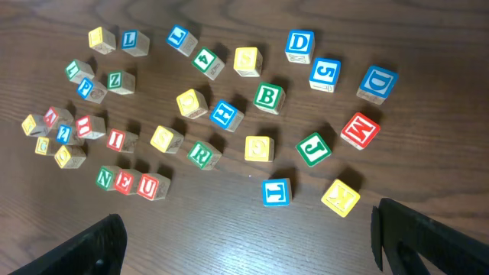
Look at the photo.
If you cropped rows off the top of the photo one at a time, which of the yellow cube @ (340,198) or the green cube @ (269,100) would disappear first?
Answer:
The green cube
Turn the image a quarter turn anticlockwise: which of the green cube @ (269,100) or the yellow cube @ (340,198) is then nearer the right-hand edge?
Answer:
The yellow cube
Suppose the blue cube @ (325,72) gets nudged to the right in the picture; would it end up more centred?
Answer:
No
